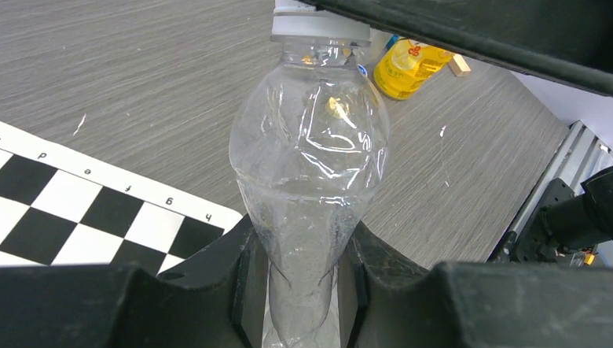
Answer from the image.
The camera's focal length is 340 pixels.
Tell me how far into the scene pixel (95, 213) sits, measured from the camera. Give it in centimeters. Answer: Roughly 28.1 cm
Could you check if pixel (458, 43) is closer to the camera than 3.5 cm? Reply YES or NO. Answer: NO
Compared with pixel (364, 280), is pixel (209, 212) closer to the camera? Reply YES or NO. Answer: NO
